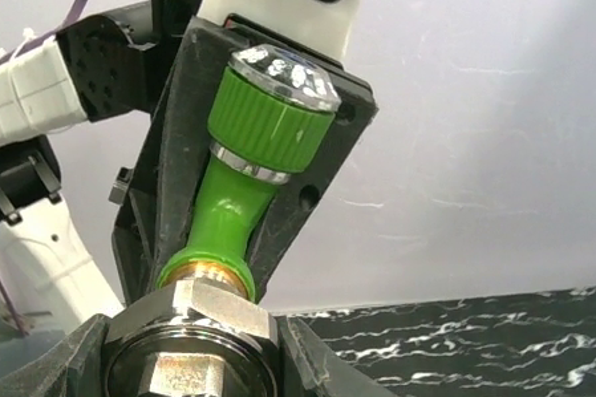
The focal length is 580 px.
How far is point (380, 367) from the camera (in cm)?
74.9
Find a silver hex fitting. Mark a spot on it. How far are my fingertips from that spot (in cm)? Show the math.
Where the fingertips would meet: at (194, 329), depth ~ 14.9 cm
Silver hex fitting: at (190, 348), depth ~ 11.9 cm
Ahead = object depth - fingertip depth = 11.9 - 14.9 = -3.0 cm
Right of the fingertips ~ 0.1 cm
Down from the fingertips ~ 0.0 cm
Distance = sqrt(ahead**2 + right**2 + down**2) = sqrt((-3.0)**2 + 0.1**2 + 0.0**2) = 3.0 cm
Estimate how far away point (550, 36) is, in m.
0.70
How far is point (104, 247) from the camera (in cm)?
84.3
